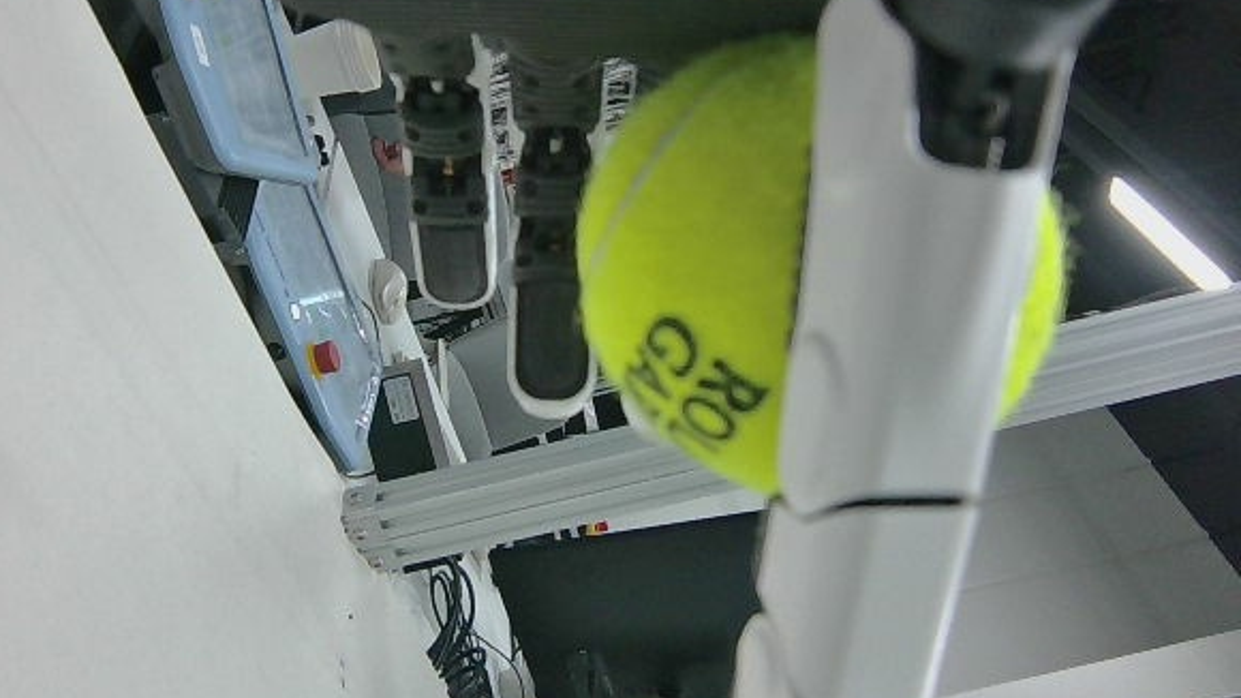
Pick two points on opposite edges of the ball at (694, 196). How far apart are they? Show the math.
Real size ≈ 4.0 cm
Edge pixels: (672, 441), (707, 55)
Apparent size = √((707 − 672)² + (441 − 55)²) = 388 px
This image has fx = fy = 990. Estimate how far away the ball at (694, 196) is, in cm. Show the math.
Distance from the camera = focal length × real size / apparent size = 990 × 4.0 / 388 = 10.2 cm
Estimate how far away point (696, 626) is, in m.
1.176
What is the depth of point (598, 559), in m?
1.132
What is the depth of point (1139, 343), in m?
0.631
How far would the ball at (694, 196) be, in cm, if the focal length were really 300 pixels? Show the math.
Distance from the camera = focal length × real size / apparent size = 300 × 4.0 / 388 = 3.1 cm
